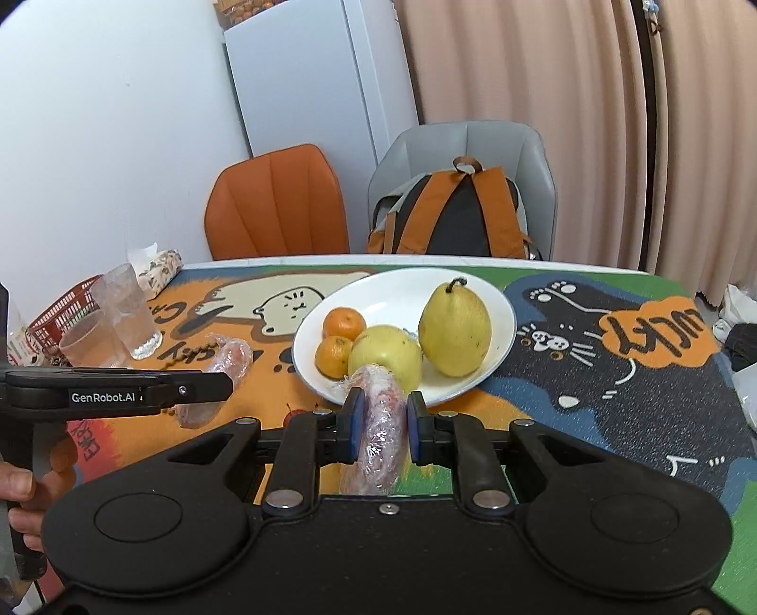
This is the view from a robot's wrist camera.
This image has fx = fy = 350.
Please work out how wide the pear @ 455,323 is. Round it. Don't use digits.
Six centimetres.
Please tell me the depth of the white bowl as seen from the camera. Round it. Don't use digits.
Forty centimetres.
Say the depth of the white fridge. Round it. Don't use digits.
Ninety-three centimetres.
